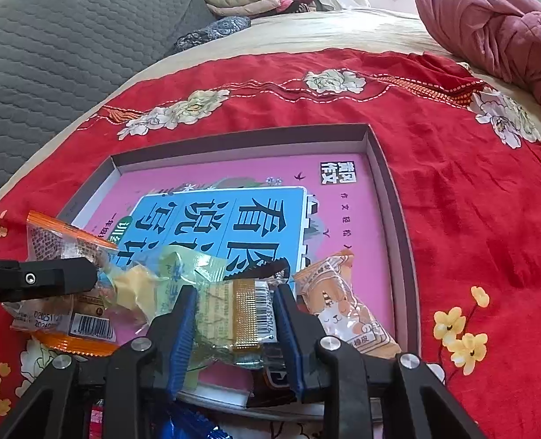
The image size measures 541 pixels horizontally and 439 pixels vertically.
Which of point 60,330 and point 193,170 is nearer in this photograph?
point 60,330

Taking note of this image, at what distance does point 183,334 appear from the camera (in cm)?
8.5

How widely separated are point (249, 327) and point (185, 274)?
50mm

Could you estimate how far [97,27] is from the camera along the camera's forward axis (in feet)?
2.140

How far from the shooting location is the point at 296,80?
0.389m

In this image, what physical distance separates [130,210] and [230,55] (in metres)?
0.609

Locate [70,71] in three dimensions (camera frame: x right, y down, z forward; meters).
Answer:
(-0.622, -0.487, 0.591)

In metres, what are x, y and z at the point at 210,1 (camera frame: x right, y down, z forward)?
(-0.345, -1.464, 1.330)

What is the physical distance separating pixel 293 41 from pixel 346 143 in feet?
2.022

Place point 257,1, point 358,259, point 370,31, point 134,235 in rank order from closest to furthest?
point 358,259
point 134,235
point 370,31
point 257,1

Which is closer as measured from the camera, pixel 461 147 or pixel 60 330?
pixel 60 330

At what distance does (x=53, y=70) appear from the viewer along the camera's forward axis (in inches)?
20.95

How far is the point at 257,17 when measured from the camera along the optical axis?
1398 millimetres

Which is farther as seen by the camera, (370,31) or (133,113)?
(370,31)

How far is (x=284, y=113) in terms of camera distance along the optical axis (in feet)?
1.033

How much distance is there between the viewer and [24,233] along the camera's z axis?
0.864ft

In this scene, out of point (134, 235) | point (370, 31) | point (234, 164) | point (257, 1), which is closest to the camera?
point (134, 235)

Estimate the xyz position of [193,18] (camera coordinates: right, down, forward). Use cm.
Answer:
(-40.0, -115.9, 118.0)

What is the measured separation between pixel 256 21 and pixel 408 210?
151.5 cm

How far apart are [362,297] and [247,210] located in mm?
114

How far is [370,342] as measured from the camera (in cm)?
10.2

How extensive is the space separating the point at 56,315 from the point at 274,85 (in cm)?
40.0

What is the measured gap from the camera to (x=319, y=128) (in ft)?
0.789
